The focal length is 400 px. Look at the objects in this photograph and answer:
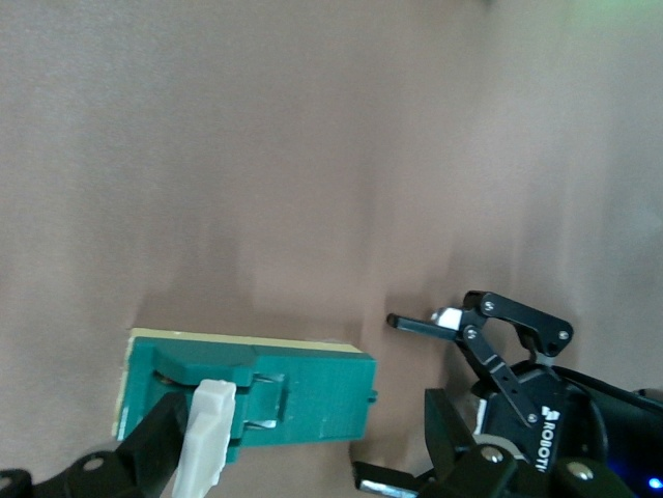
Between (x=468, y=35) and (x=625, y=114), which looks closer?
(x=468, y=35)

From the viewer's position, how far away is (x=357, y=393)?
7.98 inches

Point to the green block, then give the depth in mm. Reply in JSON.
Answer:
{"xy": [301, 398], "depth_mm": 186}

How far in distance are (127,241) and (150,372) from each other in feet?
0.199

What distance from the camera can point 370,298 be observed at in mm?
243

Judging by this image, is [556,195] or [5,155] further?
[556,195]

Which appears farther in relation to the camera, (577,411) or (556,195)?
(556,195)

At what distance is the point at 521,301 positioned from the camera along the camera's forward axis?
306mm

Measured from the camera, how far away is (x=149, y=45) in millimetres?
181

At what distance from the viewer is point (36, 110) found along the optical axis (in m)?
0.163

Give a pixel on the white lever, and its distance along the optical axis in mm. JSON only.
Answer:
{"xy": [204, 437], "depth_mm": 128}

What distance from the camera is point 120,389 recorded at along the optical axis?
0.183 m

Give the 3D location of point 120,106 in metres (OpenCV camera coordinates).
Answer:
(-0.095, -0.064, 0.177)

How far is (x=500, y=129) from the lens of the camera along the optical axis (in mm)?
284

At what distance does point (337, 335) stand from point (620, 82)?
334 millimetres

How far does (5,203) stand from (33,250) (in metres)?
0.021

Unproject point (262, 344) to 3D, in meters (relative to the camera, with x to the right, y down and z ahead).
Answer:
(-0.034, 0.045, 0.192)

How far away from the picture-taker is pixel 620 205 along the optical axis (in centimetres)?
35.6
